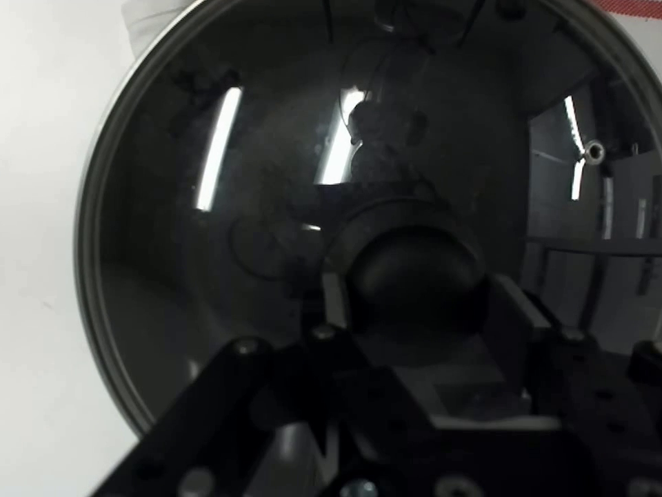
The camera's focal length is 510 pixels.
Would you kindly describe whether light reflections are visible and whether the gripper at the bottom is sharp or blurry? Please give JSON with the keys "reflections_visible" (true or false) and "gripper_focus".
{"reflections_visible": true, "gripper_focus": "blurry"}
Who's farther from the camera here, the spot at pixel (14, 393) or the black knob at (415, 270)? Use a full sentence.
Between the black knob at (415, 270) and the spot at pixel (14, 393), the one that lies farther from the camera is the spot at pixel (14, 393).
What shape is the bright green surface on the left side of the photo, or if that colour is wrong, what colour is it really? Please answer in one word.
White
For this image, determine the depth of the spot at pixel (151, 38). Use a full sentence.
Along the camera's viewing axis, the spot at pixel (151, 38) is 12.1 inches out.
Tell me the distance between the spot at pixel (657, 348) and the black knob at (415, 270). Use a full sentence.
distance from the spot at pixel (657, 348) to the black knob at (415, 270) is roughly 2.6 inches
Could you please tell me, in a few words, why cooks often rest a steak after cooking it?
To help it keep its juices.
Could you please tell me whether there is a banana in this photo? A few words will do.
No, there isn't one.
